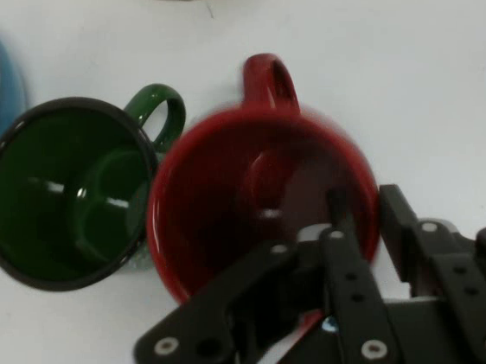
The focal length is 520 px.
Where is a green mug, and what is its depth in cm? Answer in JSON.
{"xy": [70, 191], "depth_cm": 29.9}
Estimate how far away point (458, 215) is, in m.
0.296
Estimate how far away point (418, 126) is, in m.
0.306
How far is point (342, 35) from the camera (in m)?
0.320
